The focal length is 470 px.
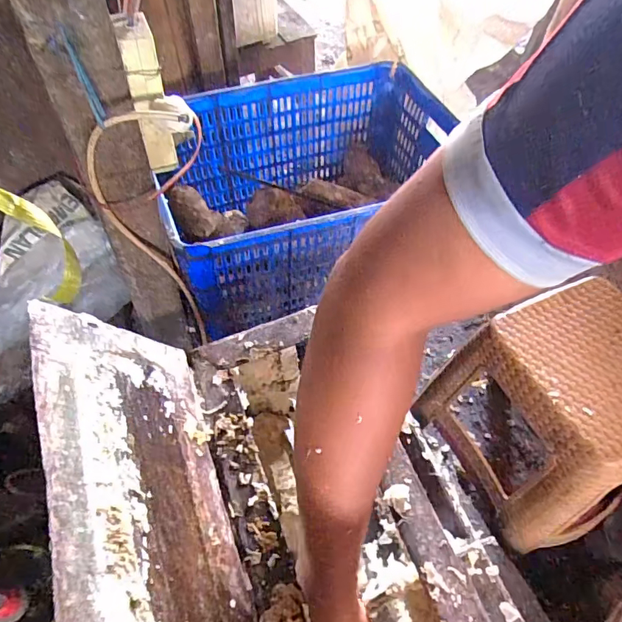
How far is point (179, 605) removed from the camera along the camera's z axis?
0.966 ft

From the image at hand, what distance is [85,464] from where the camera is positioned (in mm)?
293

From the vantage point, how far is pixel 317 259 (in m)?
0.89

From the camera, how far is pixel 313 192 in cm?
106.0

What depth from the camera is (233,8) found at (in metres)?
1.10

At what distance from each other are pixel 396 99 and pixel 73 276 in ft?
2.71

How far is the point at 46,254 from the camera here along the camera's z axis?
3.780 ft

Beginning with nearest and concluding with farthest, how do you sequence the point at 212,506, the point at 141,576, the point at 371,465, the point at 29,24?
the point at 141,576 → the point at 371,465 → the point at 212,506 → the point at 29,24

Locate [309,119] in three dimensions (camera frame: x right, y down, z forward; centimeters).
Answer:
(-0.4, -44.2, 107.2)

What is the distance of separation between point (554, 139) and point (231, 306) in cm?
75.7

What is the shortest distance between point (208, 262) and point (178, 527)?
1.731 feet

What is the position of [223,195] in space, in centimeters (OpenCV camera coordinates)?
(-21.4, -28.6, 114.6)

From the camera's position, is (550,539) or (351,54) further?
(351,54)

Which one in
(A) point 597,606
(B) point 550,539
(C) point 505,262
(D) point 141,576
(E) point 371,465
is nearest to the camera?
(C) point 505,262

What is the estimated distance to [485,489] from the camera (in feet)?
3.31

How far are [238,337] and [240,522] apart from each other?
0.569 ft

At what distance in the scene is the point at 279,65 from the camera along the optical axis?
133.5cm

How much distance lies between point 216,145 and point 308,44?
532 millimetres

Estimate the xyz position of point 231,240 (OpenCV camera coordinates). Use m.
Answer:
(-0.123, -0.109, 0.719)

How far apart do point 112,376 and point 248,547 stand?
17.4 cm

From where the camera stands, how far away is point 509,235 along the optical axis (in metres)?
0.23

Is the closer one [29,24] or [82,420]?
[82,420]

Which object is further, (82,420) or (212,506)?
(212,506)
